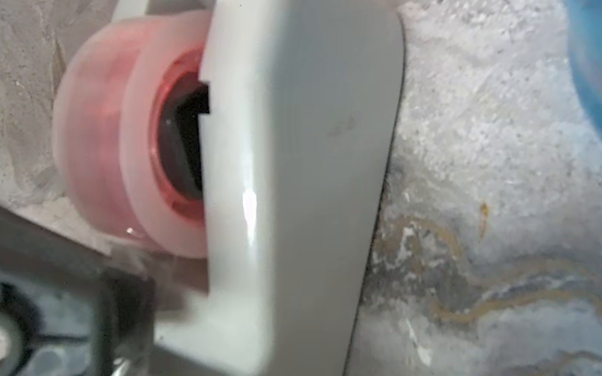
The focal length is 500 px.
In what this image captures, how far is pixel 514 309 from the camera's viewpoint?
103 millimetres

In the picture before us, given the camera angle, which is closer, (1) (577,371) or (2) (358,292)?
(1) (577,371)

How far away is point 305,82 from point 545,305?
64mm

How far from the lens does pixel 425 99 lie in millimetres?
124

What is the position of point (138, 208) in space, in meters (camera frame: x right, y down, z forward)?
(-0.029, 0.003, 0.096)

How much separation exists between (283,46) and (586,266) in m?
0.072

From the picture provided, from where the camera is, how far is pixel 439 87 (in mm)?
122

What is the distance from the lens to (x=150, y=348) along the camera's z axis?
0.112 meters

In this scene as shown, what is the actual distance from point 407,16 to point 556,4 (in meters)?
0.038

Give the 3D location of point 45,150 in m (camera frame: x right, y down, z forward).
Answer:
(-0.108, -0.016, 0.227)

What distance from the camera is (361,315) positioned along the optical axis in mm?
123

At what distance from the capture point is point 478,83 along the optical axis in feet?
0.379

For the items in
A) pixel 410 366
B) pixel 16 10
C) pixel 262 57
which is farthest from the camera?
pixel 16 10

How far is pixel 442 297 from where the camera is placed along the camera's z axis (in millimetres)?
112

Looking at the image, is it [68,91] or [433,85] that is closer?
[68,91]

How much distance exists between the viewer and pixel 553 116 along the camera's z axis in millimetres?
104

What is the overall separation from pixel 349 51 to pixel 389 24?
0.020 m
